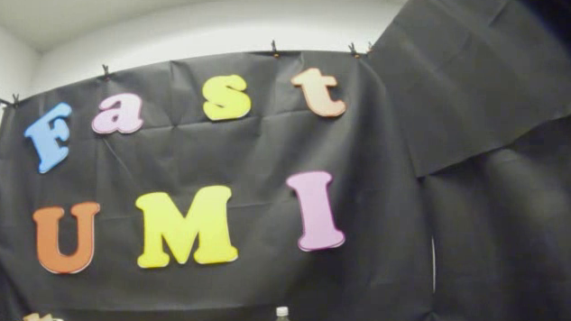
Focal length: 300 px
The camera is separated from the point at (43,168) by 92.5 cm.
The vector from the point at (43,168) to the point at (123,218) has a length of 48.8 cm.
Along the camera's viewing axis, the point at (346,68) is 140.8 cm out.
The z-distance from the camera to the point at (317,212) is 103.5 cm.
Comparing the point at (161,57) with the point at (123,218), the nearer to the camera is the point at (123,218).
